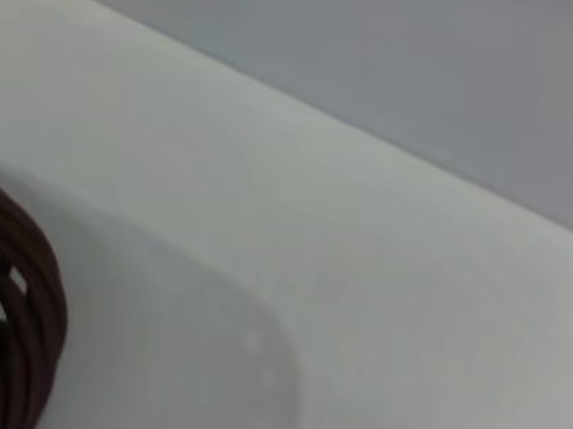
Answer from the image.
distance the surface at (255, 180) and the surface at (345, 363)
I need it in m. Leave out the unit. Answer: 0.066
Please identify which of the surface at (83, 117) and the surface at (345, 363) is nearest the camera. Answer: surface at (345, 363)
Is the distance from the camera to the surface at (350, 401) smaller than the distance from the camera to the surface at (304, 139)? Answer: Yes
Depth reading at the surface at (284, 294) (m)? Leave out the unit. Answer: 0.291
The surface at (255, 180) — depth (m)? Leave out the unit. Answer: 0.311
what depth is the surface at (339, 378) at
I need it in m. Leave out the unit. Answer: 0.277
